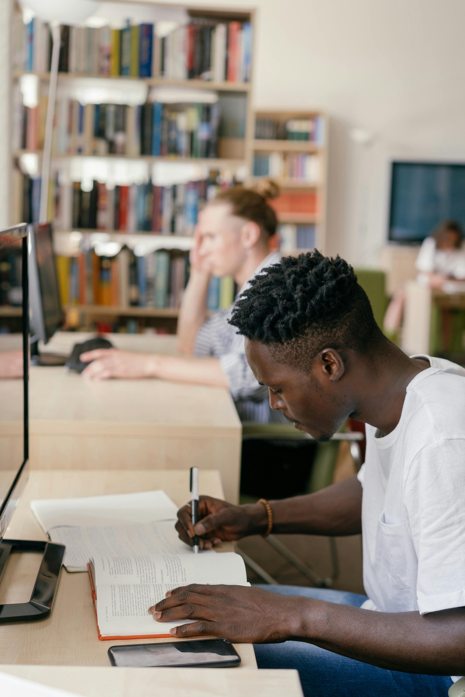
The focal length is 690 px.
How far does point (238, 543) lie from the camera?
93.9 inches

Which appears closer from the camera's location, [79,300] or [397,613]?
[397,613]

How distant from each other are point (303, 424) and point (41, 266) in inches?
48.5

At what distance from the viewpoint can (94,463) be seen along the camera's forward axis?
4.95 feet

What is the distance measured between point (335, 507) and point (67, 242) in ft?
8.71

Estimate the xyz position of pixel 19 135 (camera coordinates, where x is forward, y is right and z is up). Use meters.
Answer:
(3.35, -1.03, 1.03)

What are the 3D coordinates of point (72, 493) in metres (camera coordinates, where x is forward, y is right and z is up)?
(1.29, -0.30, -0.27)

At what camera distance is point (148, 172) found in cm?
380

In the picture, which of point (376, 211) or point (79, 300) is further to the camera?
point (376, 211)

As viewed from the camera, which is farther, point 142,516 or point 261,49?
point 261,49

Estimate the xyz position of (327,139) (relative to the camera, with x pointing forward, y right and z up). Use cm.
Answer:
(617, 85, 186)

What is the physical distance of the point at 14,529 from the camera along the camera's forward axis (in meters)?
1.12

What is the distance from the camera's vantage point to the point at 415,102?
6379mm

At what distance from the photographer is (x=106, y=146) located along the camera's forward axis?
10.9 feet

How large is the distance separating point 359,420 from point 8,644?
1.74 ft

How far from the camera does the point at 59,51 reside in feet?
10.5

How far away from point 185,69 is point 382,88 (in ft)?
11.9

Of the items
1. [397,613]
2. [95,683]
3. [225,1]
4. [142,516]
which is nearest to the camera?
[95,683]

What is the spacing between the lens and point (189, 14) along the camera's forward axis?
11.4 feet

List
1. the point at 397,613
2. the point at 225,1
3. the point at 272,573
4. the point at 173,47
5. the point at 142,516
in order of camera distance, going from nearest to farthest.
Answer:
the point at 397,613
the point at 142,516
the point at 272,573
the point at 173,47
the point at 225,1

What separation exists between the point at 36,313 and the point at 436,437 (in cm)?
140

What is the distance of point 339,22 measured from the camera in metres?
6.12

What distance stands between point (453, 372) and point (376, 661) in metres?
0.40
